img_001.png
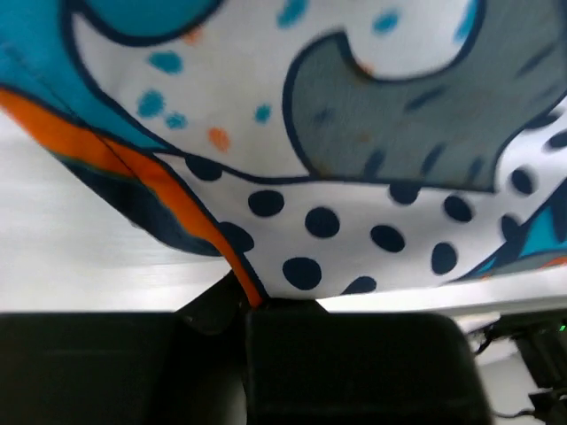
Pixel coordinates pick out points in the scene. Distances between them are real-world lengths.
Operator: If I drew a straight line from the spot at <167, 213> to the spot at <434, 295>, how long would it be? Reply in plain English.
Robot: I'd say 22.0 centimeters.
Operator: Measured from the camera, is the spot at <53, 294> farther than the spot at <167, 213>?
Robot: Yes.
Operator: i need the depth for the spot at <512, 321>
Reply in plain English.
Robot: That's 38.1 centimeters.
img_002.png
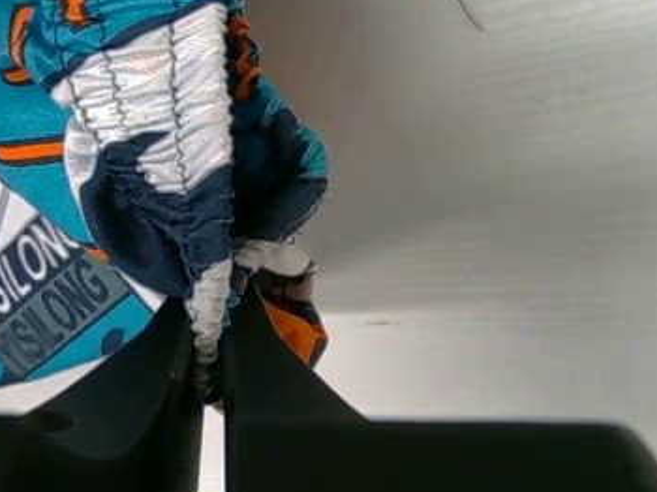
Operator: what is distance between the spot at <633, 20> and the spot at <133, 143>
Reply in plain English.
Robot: roughly 15.2 centimeters
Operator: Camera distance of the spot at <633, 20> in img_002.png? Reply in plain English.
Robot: I'd say 20.5 centimeters.
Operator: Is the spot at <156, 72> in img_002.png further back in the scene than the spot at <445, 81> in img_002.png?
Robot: No.
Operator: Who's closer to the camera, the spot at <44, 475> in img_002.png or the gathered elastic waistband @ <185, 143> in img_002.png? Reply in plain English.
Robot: Going with the spot at <44, 475> in img_002.png.
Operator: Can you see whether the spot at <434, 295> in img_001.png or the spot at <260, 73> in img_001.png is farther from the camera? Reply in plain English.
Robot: I'd go with the spot at <434, 295> in img_001.png.
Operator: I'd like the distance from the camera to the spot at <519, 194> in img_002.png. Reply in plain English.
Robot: Around 23.7 centimeters.
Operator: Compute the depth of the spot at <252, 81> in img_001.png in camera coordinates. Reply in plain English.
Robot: I'd say 8.3 centimeters.
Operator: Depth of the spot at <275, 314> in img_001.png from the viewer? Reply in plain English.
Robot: About 3.4 centimeters from the camera.
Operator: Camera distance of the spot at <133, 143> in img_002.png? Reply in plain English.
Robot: Depth: 11.6 centimeters.
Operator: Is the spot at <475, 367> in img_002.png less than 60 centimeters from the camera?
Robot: Yes.
